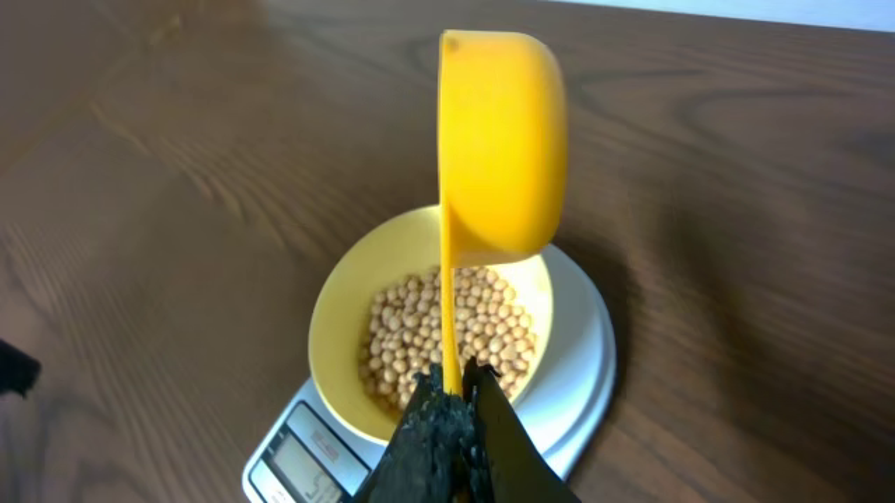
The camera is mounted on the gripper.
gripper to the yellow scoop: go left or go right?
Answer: right
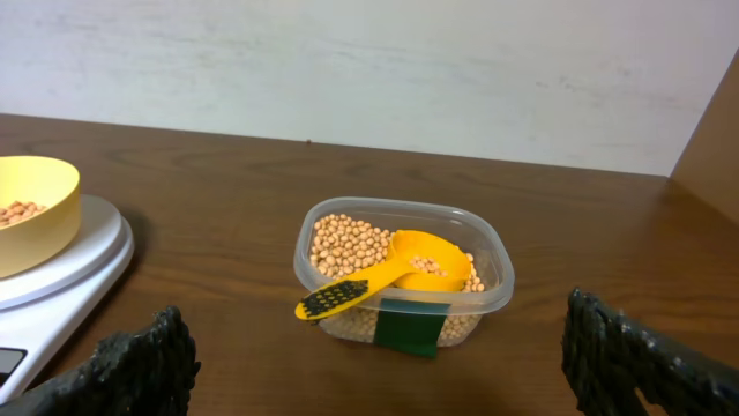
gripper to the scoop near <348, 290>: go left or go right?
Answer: left
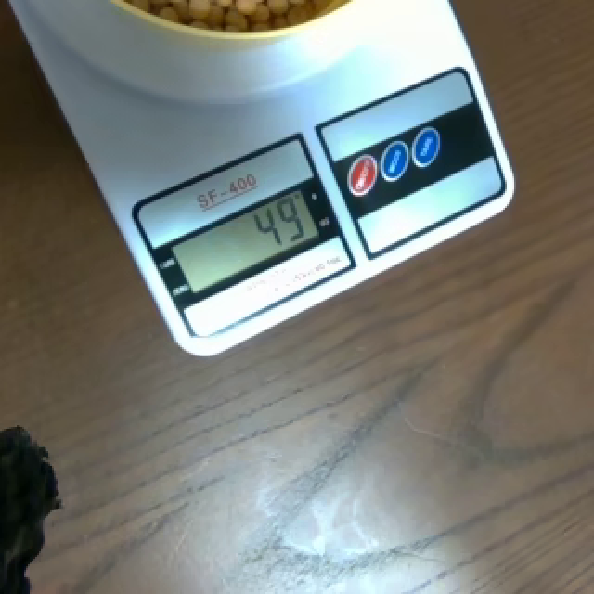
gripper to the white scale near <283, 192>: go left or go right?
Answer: left
